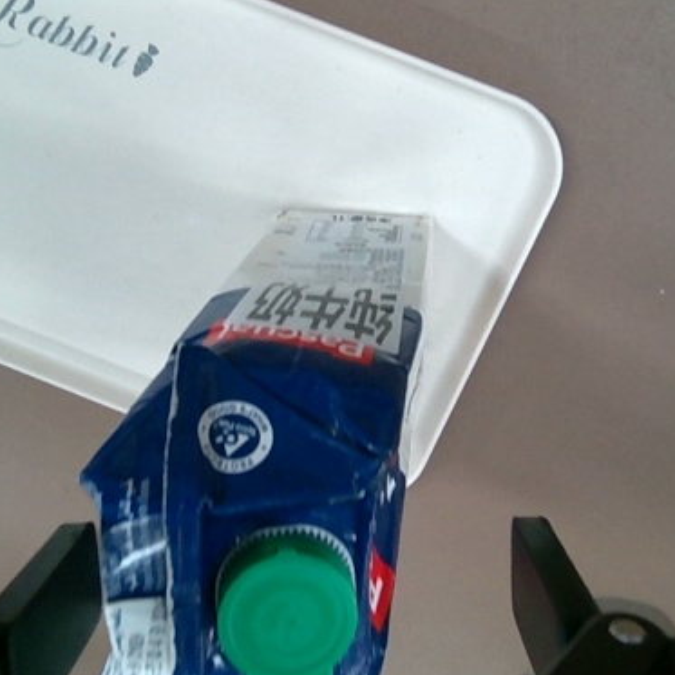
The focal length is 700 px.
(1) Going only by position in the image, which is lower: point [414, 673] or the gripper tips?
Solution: In the image, point [414, 673] appears lower than the gripper tips.
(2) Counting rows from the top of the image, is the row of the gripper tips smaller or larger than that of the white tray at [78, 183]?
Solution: The row number is larger for the gripper tips.
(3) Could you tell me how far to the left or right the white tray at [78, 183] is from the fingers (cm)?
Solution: Just about 12.0 centimeters to the left.
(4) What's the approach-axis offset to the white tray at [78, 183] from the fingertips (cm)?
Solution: The white tray at [78, 183] is 18.7 centimeters ahead.
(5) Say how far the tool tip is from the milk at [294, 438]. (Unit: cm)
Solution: Looks like 2.3 centimeters.
